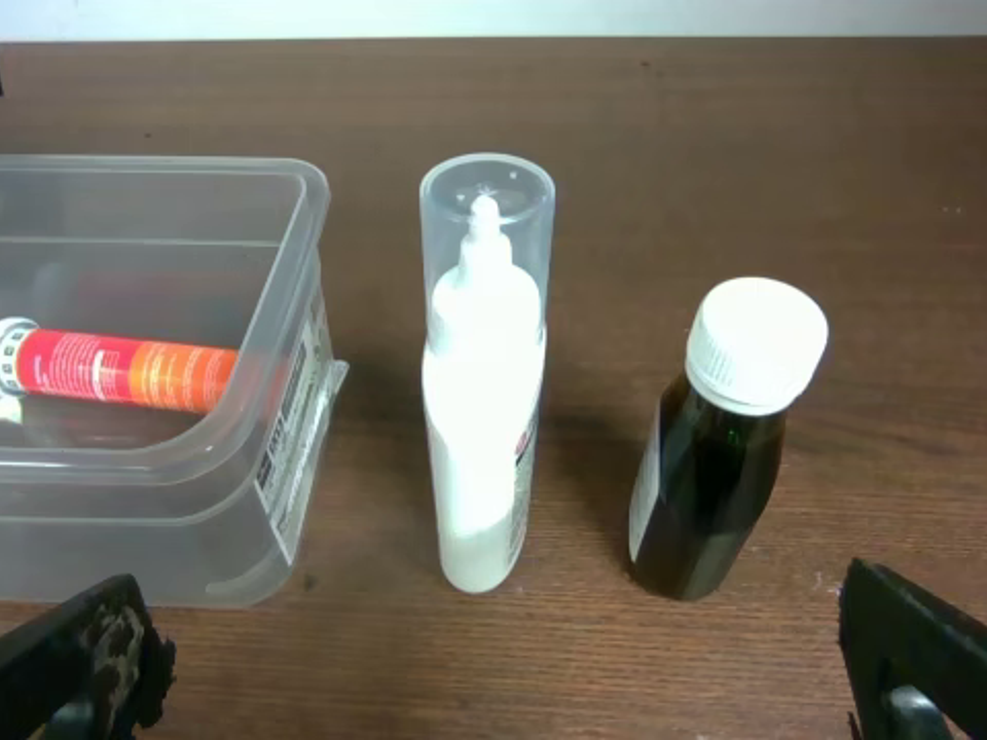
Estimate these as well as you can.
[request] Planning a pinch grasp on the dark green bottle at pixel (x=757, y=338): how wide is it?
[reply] ~3.4 cm.
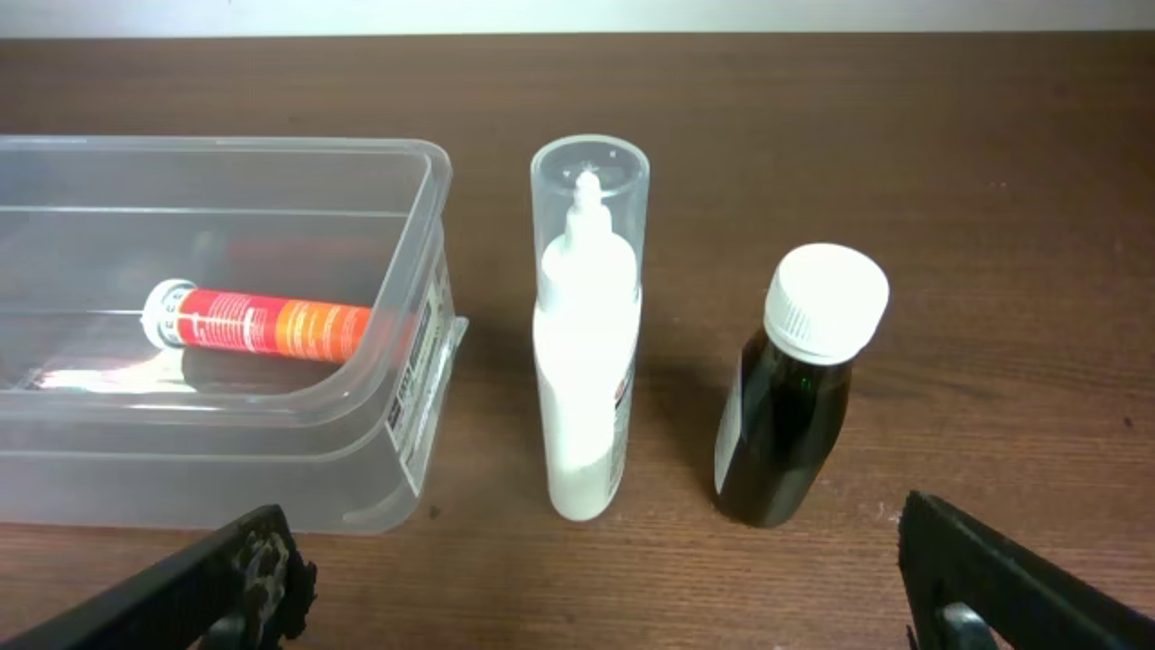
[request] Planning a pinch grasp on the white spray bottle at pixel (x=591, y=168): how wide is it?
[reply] ~2.9 cm.
